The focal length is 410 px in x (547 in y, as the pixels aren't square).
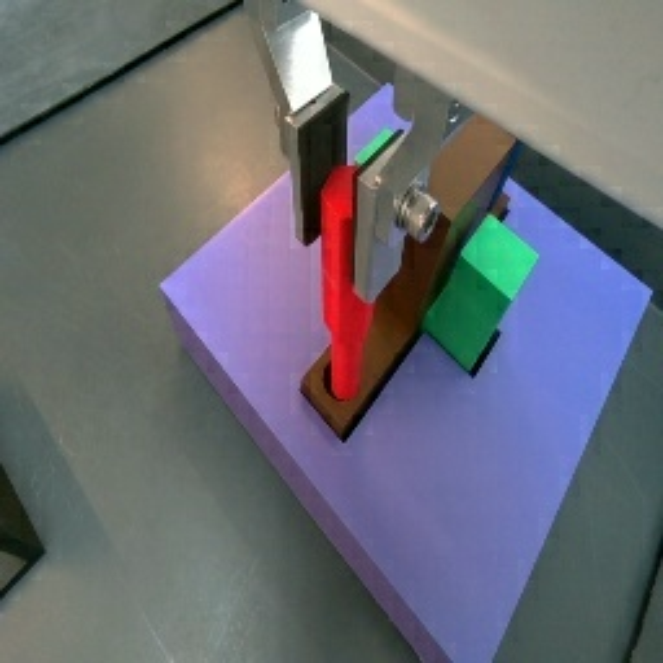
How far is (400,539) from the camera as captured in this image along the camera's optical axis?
0.196 meters

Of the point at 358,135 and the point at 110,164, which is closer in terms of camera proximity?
the point at 358,135

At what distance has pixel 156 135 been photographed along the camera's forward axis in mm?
374

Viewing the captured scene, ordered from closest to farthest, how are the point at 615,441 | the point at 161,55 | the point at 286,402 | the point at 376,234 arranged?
the point at 376,234
the point at 286,402
the point at 615,441
the point at 161,55

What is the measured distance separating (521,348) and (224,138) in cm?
29.0

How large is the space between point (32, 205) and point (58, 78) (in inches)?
4.19

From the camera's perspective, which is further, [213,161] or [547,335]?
[213,161]

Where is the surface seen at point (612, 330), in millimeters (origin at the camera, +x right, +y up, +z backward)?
(183, 0, -254)

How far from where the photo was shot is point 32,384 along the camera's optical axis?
0.890 feet

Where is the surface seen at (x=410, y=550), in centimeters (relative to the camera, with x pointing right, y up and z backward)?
(4.2, -8.0, -19.5)

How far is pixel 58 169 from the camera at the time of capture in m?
0.349

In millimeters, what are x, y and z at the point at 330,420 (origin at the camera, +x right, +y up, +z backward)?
(3, -35, -213)

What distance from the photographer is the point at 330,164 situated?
146mm

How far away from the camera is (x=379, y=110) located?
1.069 feet

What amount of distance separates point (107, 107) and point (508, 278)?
0.380 meters

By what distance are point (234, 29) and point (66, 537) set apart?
407mm

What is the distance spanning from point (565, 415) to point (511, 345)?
0.041m

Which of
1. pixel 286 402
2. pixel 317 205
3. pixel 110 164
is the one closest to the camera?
pixel 317 205

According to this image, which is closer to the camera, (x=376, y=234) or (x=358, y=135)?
(x=376, y=234)

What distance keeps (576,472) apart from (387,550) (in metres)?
0.161

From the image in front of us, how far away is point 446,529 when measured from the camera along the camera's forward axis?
0.200m

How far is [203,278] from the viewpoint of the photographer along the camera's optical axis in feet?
0.818

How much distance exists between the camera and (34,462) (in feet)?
0.825
